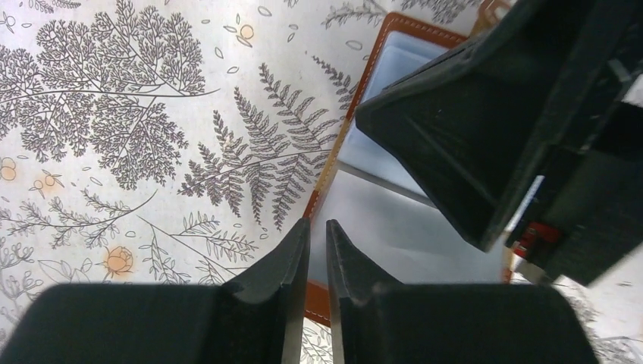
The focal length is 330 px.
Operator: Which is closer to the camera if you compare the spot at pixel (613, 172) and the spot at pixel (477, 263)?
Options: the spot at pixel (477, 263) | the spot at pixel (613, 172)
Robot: the spot at pixel (613, 172)
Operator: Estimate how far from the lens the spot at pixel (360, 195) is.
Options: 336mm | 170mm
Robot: 170mm
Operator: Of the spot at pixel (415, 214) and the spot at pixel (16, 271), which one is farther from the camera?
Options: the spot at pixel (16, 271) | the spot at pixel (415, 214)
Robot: the spot at pixel (16, 271)
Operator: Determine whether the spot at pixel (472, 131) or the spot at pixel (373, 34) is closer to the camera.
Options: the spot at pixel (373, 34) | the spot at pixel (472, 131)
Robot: the spot at pixel (472, 131)
